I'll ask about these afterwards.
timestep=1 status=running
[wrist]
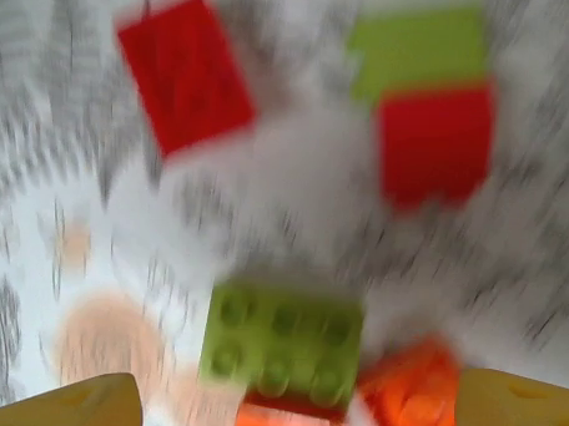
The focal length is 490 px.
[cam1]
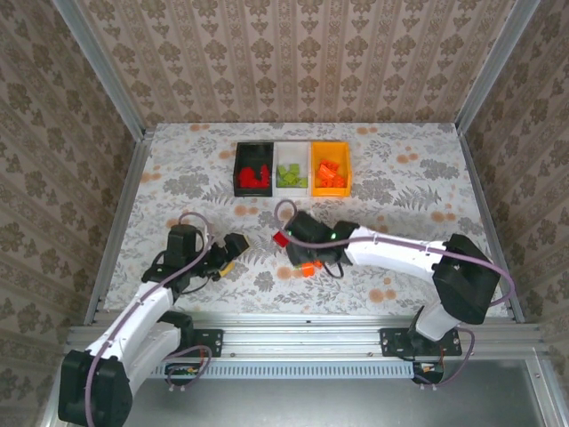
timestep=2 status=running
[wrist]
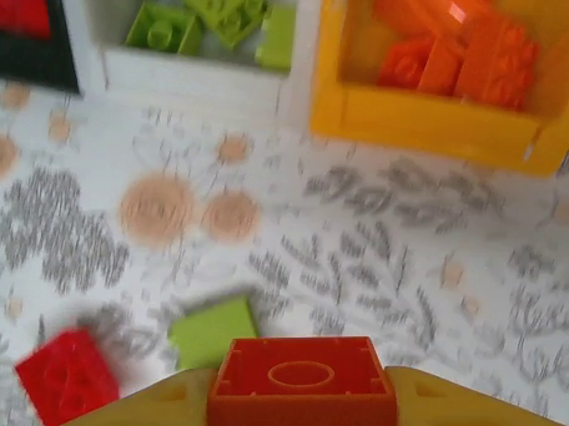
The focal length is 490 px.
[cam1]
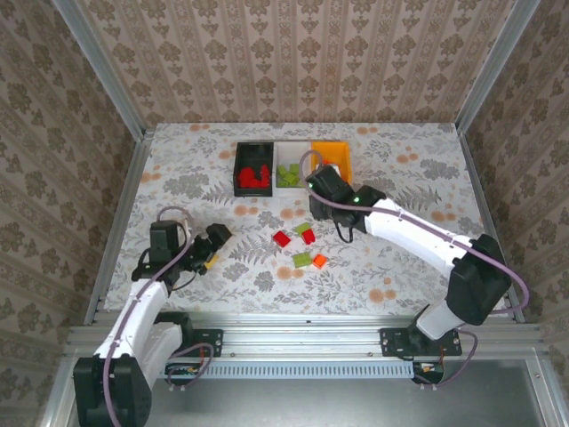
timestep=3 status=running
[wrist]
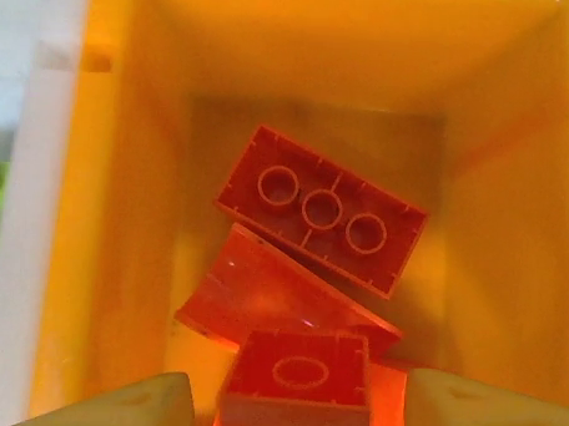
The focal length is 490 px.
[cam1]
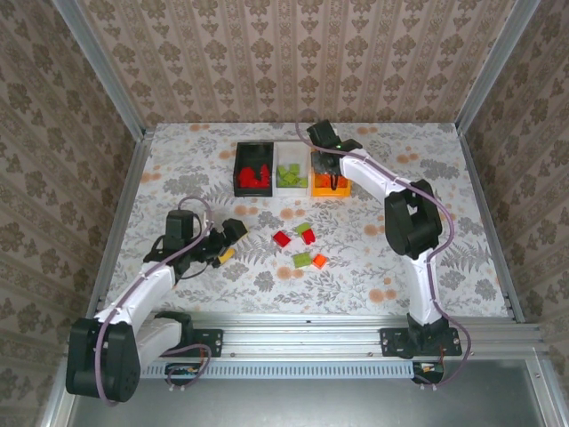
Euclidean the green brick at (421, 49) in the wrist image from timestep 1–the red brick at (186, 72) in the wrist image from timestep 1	73 mm
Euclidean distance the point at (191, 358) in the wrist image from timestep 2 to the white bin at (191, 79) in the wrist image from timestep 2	135 mm
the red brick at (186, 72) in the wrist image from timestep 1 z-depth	149 mm
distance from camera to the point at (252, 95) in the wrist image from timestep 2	236 mm
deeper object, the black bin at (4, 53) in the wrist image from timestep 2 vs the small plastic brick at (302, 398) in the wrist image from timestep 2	The black bin
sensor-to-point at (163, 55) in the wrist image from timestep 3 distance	135 mm
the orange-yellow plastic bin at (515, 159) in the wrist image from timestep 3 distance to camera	130 mm
